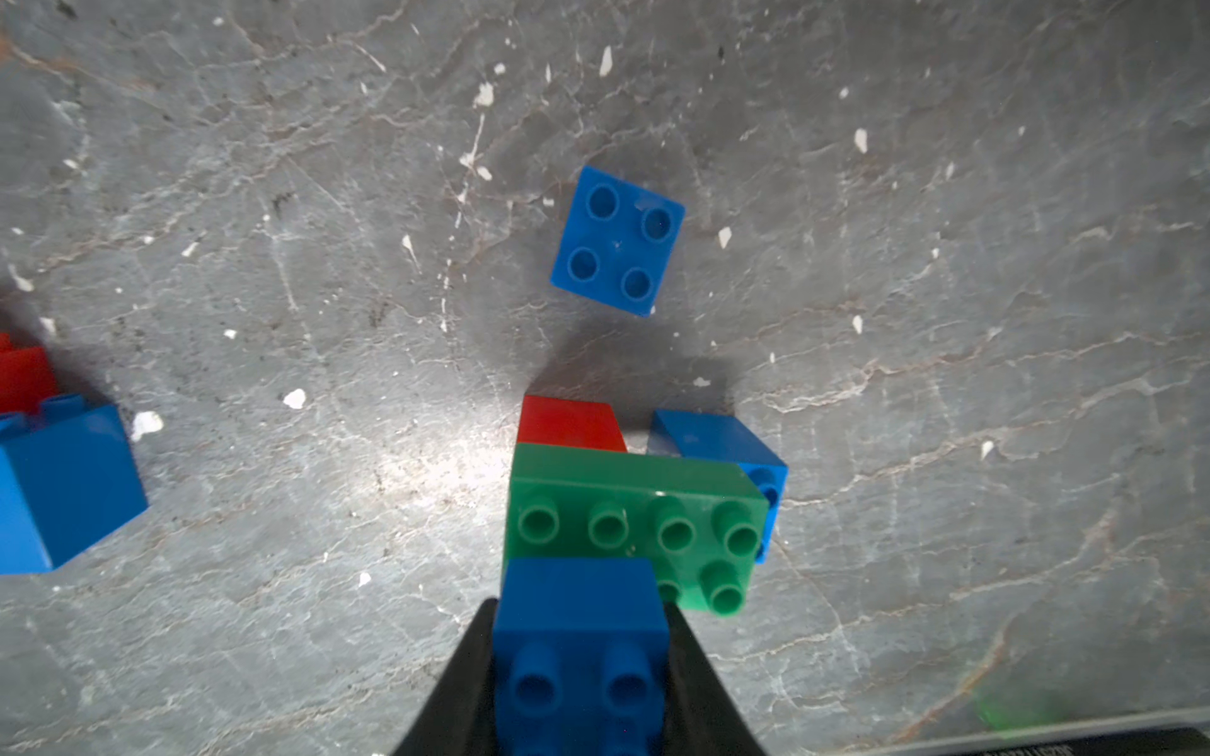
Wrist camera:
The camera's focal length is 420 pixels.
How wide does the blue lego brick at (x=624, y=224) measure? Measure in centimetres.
3.1 cm.
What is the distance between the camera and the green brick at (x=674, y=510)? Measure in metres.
0.099 m.
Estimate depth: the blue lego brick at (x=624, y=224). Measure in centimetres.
12.1 cm.
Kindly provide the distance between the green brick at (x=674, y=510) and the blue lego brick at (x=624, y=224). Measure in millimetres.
74 mm.
